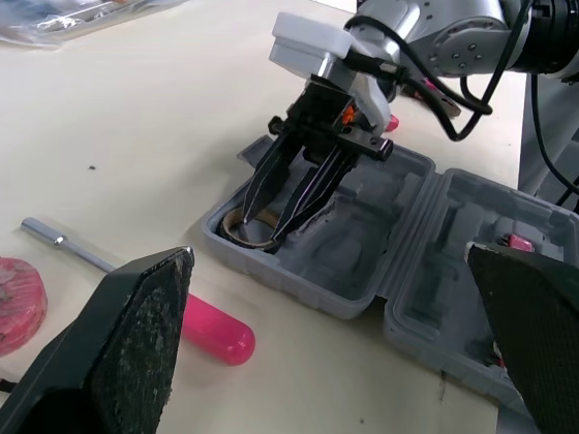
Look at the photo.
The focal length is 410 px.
From the camera, the point at (25, 41) is more distant than the point at (326, 243) by 0.204 m.
The direct distance between the point at (429, 75) and the point at (21, 254) works out to 0.288 m.
Of the point at (429, 75) and the point at (21, 254), the camera is closer to the point at (21, 254).
Taking depth into account, the point at (326, 243) and the point at (471, 34) are 0.167 m apart.
Given the point at (471, 34) and the point at (422, 213), the farther one from the lens is the point at (422, 213).
From the viewpoint of this photo, the point at (547, 359) is 0.072 m away.
A straight line from the point at (547, 359) to the point at (422, 213) would be 0.241 m long.
